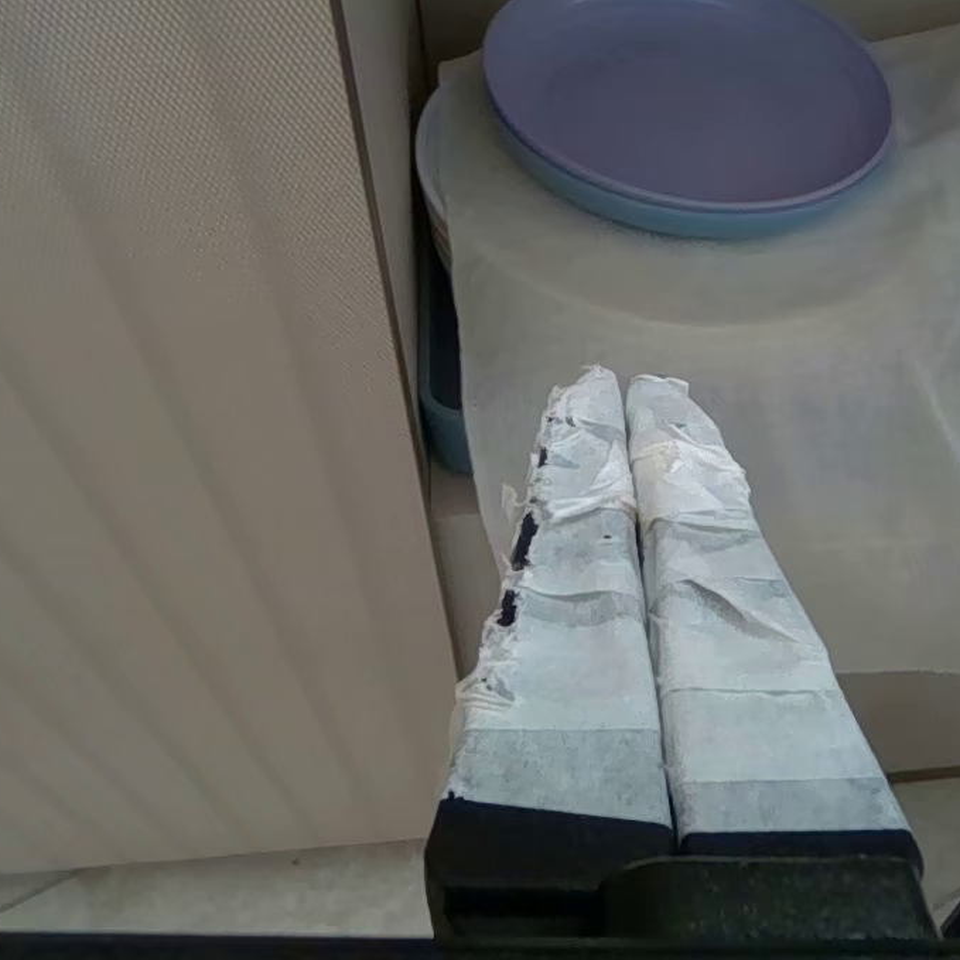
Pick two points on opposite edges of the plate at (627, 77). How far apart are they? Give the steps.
Real size ≈ 19.2 cm
Endpoints: (483, 54), (891, 119)
Apparent size = √((891 - 483)² + (119 - 54)²) = 413 px
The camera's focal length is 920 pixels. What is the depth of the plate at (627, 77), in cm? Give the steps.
Depth = focal length · real size / apparent size = 920 · 19.2 / 413 = 42.8 cm
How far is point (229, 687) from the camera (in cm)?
44.4
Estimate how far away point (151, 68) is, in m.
0.200
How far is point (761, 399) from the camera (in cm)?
35.5
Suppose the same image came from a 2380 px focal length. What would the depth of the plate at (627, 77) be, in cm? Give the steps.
Depth = focal length · real size / apparent size = 2380 · 19.2 / 413 = 110.6 cm
